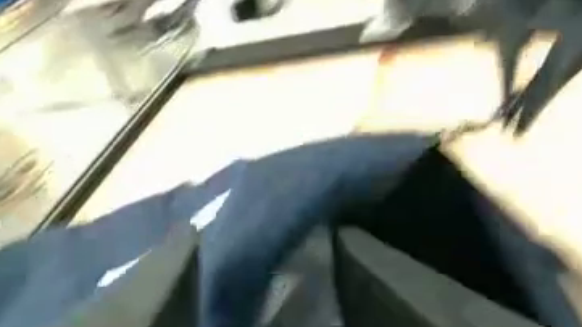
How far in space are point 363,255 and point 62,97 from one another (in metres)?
4.172

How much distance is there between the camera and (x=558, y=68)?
30.6 centimetres

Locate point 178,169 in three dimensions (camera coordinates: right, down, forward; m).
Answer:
(-0.129, 0.007, 0.581)

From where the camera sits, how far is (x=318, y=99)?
63.0 cm

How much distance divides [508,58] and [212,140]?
1.230 feet

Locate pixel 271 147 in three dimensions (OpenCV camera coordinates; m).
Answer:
(-0.023, -0.018, 0.570)

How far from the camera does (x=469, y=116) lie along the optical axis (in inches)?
20.65

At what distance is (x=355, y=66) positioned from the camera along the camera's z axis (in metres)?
0.672

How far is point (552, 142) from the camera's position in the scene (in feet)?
1.525

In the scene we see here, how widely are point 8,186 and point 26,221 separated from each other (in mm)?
504

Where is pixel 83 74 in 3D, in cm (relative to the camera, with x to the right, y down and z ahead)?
(-171.1, -73.0, 409.5)

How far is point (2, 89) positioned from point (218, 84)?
4.388m

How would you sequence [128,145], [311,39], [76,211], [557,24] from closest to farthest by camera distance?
[557,24], [76,211], [128,145], [311,39]

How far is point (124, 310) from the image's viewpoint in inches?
2.57

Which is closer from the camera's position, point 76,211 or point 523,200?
point 523,200

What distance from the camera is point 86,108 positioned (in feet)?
11.539

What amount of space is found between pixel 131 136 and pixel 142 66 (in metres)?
3.337

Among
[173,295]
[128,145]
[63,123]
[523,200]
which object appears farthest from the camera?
[63,123]

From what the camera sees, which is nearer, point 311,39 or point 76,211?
point 76,211

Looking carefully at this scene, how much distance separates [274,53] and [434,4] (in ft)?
1.354

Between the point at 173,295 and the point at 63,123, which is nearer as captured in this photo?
the point at 173,295

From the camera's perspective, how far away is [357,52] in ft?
2.311

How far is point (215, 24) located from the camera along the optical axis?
49.92 inches
